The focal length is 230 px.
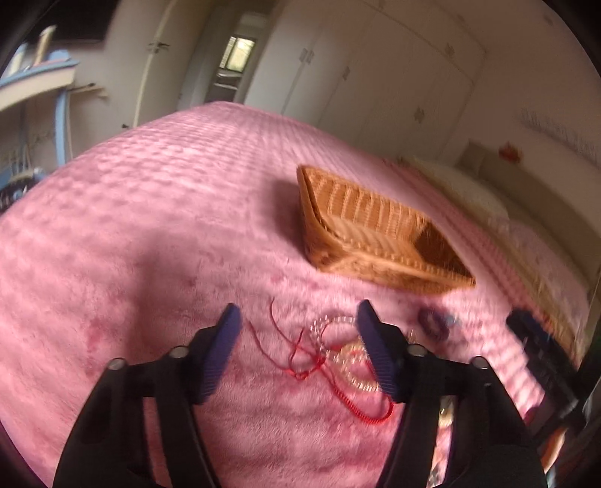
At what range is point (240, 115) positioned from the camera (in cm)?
83.5

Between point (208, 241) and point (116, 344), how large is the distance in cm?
13.6

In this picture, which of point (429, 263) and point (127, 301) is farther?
point (429, 263)

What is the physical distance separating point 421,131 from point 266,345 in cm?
261.7

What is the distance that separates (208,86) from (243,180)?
12.488 ft

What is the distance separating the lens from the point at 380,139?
2.06 m

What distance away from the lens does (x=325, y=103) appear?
1.80 meters

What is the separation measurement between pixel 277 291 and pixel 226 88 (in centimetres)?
444.8

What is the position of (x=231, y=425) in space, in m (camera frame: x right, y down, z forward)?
(-0.041, 0.107, 0.104)

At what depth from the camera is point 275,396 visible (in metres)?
0.13

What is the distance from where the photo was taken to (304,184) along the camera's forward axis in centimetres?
26.9

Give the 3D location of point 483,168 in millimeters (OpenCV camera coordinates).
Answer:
(1508, -658, 1369)

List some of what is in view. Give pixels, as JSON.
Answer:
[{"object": "red cord", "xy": [297, 360]}]

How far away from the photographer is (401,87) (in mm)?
1698

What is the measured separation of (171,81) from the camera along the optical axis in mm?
1779

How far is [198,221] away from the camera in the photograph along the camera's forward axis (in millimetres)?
236

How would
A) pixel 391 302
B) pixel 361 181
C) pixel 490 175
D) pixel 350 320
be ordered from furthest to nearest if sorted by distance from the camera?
pixel 490 175
pixel 361 181
pixel 391 302
pixel 350 320

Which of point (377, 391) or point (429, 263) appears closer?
point (377, 391)
